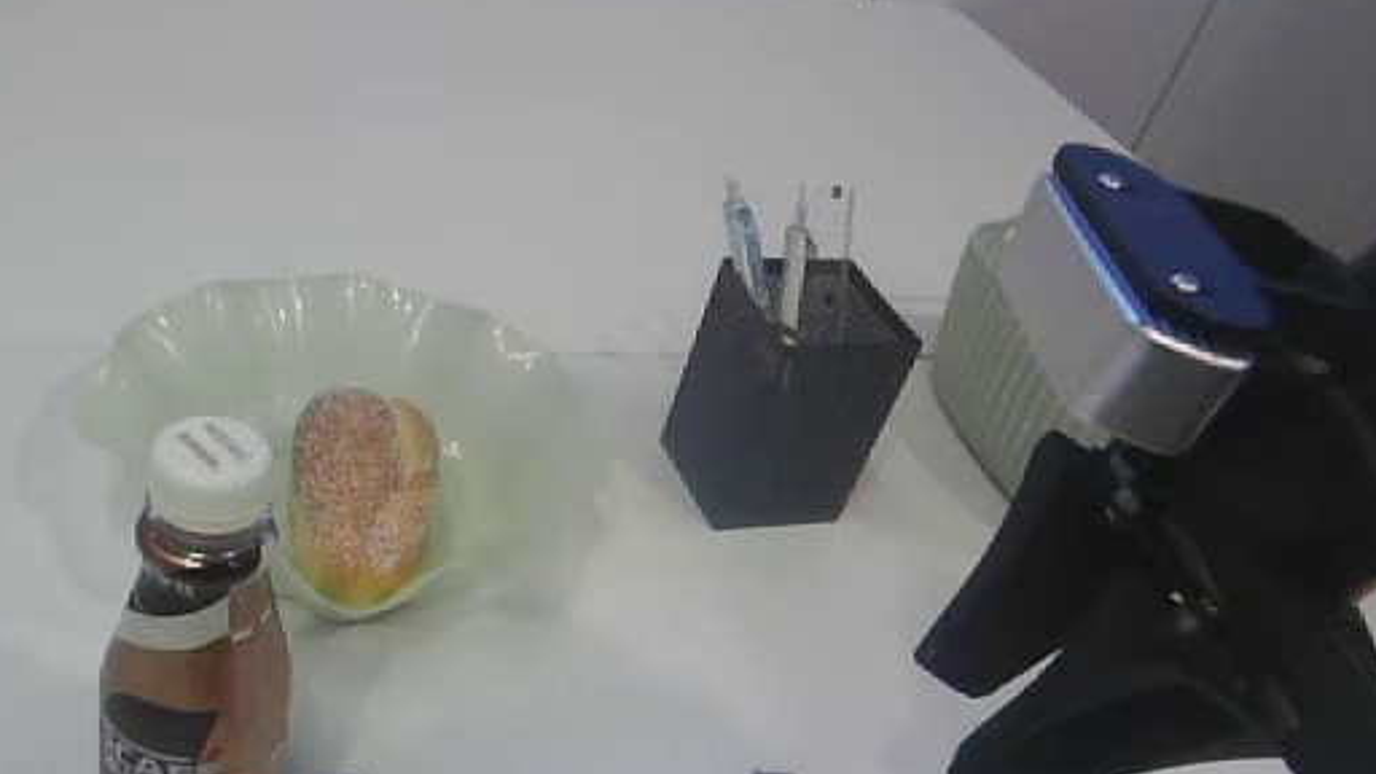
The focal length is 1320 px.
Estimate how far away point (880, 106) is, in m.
1.095
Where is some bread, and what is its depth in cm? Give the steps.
Pixel: (364, 460)
Opposite edges: (291, 498), (436, 498)
Span in pixels = 436 - 291 = 145 px
Actual span ≈ 5.8 cm
Distance = focal length * actual span / span in pixels = 1320 * 5.8 / 145 = 52.8 cm
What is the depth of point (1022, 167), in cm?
105.8
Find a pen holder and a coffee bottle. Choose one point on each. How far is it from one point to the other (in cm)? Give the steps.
Pen holder: at (778, 417), depth ≈ 59.2 cm
Coffee bottle: at (197, 659), depth ≈ 37.3 cm
Offset in the image plane ≈ 22.2 cm
Depth offset = 59.2 - 37.3 = 21.9 cm
Straight-line distance = sqrt(offset in the image plane^2 + depth offset^2) = sqrt(22.2^2 + 21.9^2) = 31.2 cm
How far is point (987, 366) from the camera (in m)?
0.700
